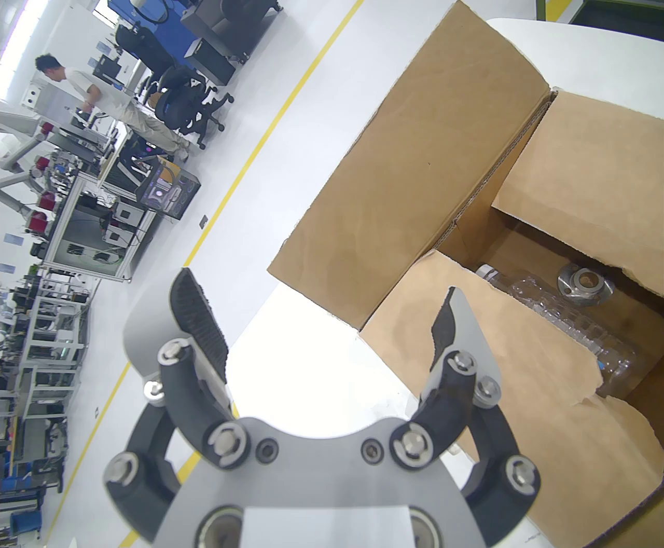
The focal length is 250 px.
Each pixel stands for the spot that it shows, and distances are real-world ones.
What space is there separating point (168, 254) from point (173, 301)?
283.0 centimetres

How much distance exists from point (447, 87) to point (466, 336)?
0.24m

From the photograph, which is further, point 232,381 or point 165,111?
point 165,111

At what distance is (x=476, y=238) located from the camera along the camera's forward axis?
292 millimetres

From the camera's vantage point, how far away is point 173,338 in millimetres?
81

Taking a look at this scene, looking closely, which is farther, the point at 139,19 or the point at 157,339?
the point at 139,19

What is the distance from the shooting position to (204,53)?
8.232 feet

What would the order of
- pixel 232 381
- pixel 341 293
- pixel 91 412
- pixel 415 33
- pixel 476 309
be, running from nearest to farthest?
pixel 476 309
pixel 341 293
pixel 232 381
pixel 415 33
pixel 91 412

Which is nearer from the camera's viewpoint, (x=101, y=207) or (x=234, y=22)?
(x=234, y=22)

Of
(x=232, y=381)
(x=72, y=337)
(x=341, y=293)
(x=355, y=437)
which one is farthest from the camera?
(x=72, y=337)

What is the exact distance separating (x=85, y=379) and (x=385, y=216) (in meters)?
4.63

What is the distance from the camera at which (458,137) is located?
0.755ft

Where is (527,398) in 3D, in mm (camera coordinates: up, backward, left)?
(-89, -169, -149)

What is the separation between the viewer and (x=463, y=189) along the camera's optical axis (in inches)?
9.29

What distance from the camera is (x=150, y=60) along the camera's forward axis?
7.010 feet

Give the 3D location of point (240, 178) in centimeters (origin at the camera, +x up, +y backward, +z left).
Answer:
(80.7, -201.7, 67.2)

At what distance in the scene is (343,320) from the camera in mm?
271

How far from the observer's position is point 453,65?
0.700ft

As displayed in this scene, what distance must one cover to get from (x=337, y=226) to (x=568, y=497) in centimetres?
26.8

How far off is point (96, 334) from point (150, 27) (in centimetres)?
385.0

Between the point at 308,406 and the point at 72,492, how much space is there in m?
4.55

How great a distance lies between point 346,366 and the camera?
443 mm

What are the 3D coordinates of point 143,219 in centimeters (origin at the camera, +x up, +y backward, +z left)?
(63.0, -268.3, 199.5)
